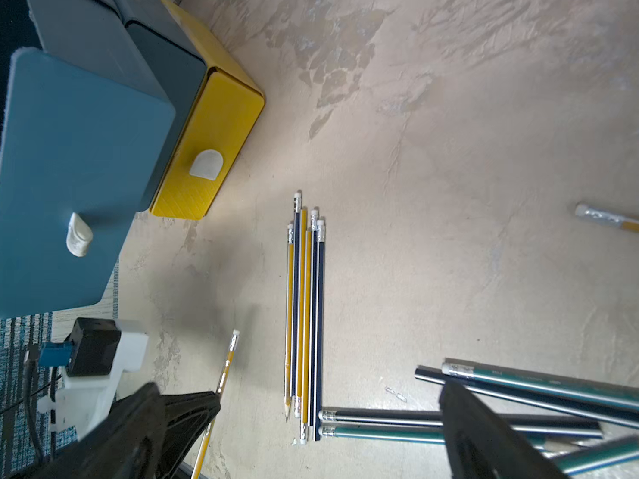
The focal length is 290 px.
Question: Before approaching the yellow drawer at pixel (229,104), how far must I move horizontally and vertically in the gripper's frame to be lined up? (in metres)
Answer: Move 0.080 metres left and 0.066 metres up.

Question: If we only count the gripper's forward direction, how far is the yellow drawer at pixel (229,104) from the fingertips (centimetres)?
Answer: Roughly 27.8 centimetres.

